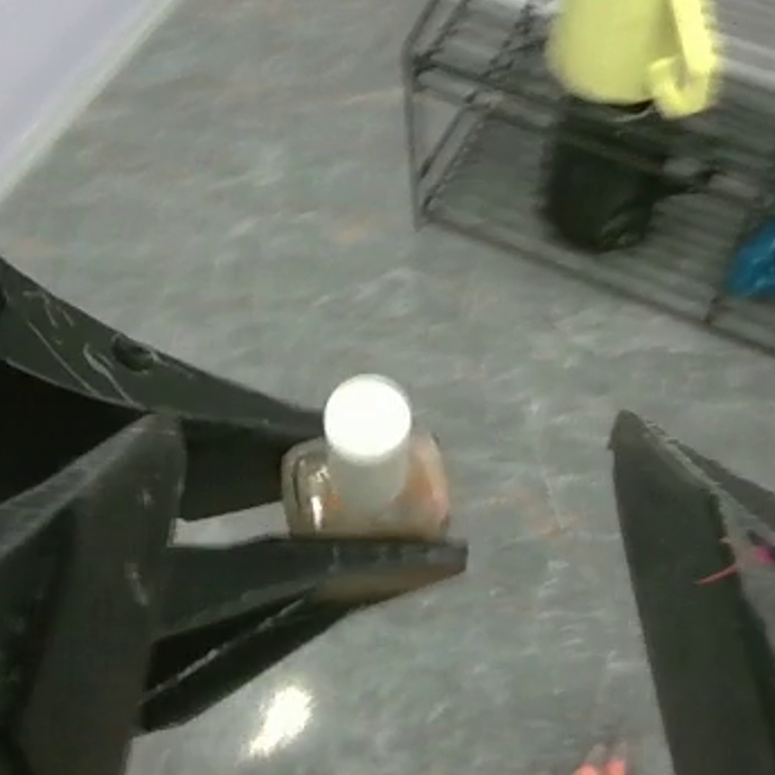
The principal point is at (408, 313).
Give the position of the small nail polish bottle in the camera frame (x right, y forward, z up), in inches.
(-0.3, 6.3, -1.2)
